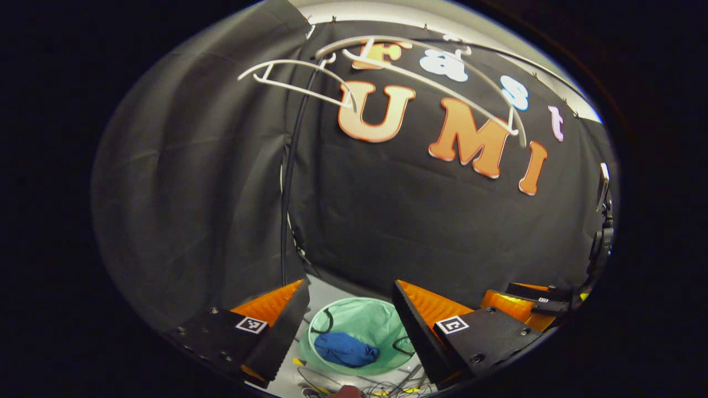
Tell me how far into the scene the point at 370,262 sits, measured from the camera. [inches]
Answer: About 37.3 in
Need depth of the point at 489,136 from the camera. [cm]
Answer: About 52.1 cm
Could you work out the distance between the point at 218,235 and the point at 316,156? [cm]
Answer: About 60.8 cm
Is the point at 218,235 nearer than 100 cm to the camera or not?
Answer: Yes
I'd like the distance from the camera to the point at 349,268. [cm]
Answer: About 102.3 cm
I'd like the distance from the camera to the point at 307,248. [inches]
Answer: About 41.6 in
